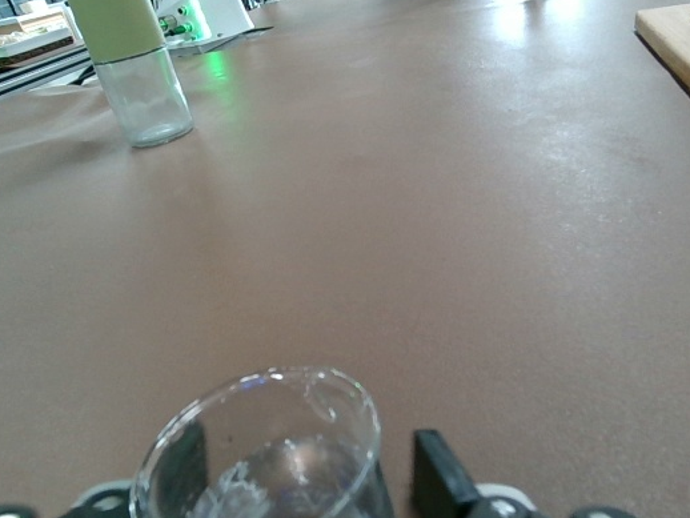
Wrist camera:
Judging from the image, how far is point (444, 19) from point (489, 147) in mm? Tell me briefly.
532 mm

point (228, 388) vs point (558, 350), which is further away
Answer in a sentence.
Point (558, 350) lies farther out.

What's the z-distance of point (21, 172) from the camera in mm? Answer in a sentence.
The depth is 525 mm.

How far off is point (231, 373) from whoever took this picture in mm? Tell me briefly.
211 mm from the camera.

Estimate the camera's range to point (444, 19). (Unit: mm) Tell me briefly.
794 mm, roughly.

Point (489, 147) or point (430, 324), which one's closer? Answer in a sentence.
The closer one is point (430, 324).

